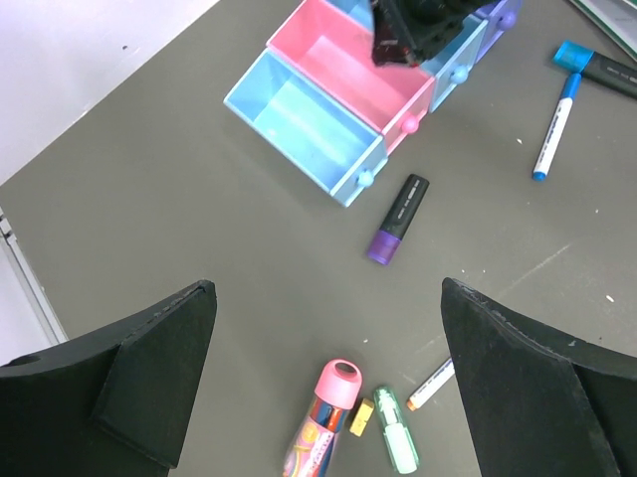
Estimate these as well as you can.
Actual length of the end light blue box at 323,139, please. A rough figure will do.
Answer:
roughly 184 mm
To grasp the end light blue box at 323,139, what opening width is needed? A rough figure will do.
Answer:
roughly 87 mm
How long is it, the purple-black highlighter? A rough figure will do.
Answer:
roughly 104 mm
Could you tell me how far apart the blue-ended white pen at 549,146 and the end light blue box at 323,139 really are? A rough figure will do.
Answer:
roughly 247 mm
will need to grip the purple-black highlighter, how wide is it
A rough figure will do.
Answer:
roughly 27 mm
What is the depth value of the end light blue box at 323,139? A rough figure will do.
Answer:
roughly 464 mm
